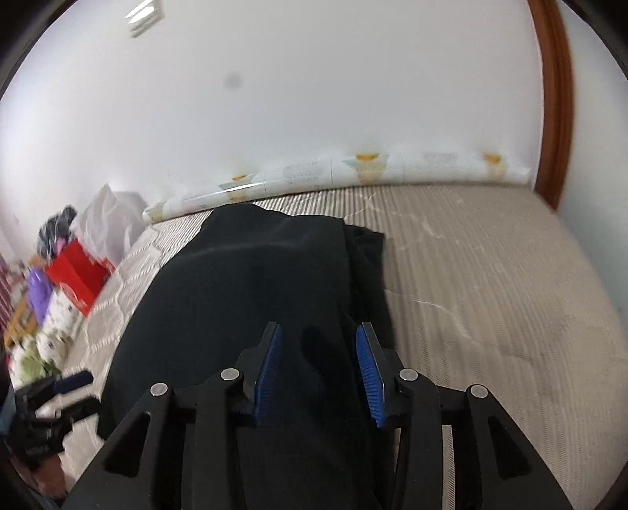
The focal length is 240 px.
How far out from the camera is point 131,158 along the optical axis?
1.478 feet

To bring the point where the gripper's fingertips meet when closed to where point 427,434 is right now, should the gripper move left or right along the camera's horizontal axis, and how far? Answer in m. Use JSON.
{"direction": "right", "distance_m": 0.028}

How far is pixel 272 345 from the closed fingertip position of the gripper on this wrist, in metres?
0.04

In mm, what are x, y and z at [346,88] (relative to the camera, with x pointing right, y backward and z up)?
(52, -330, 302)

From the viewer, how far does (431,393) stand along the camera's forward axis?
0.204ft

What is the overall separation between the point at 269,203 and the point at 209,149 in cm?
18.6

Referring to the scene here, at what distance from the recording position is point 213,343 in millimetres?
175

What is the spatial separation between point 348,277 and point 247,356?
0.437 feet

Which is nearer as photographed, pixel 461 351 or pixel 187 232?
pixel 461 351

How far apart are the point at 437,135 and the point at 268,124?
31.7cm

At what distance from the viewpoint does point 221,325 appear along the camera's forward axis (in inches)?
7.26

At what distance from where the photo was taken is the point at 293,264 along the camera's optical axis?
21.3 cm

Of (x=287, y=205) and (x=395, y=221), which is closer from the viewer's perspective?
(x=395, y=221)

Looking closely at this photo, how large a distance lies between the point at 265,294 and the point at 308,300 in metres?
0.04

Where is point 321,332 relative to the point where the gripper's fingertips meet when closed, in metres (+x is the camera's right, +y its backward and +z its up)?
(0.002, -0.034, -0.011)

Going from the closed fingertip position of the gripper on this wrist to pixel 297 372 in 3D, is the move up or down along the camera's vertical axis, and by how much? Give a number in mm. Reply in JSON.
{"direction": "down", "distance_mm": 33}

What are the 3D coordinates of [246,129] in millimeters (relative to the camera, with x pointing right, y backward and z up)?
(-135, -402, 262)

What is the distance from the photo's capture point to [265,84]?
13.23 inches

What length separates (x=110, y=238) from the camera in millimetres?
502

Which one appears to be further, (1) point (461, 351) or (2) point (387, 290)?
(2) point (387, 290)

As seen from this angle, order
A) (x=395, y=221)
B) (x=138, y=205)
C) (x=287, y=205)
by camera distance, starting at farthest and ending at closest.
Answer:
(x=138, y=205), (x=287, y=205), (x=395, y=221)

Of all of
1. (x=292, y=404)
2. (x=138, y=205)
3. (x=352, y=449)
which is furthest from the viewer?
(x=138, y=205)

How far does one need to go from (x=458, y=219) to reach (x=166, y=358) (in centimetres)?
41.0

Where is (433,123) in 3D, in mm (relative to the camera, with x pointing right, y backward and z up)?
(212, -345, 255)

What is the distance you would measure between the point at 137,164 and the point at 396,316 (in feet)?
2.21

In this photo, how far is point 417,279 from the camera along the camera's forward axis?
0.861ft

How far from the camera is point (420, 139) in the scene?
37.2cm
